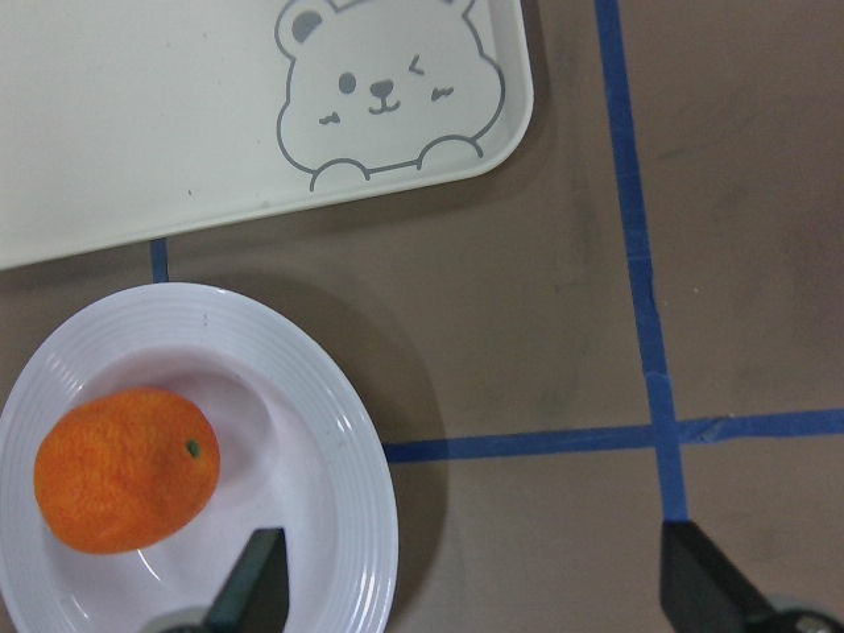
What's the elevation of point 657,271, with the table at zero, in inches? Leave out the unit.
0.0
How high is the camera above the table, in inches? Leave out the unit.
11.0
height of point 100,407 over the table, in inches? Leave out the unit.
2.1
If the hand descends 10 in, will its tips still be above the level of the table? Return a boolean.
False.
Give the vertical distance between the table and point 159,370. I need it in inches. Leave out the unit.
0.8
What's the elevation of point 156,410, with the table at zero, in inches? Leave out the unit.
1.8
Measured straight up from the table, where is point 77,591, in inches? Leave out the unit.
0.9
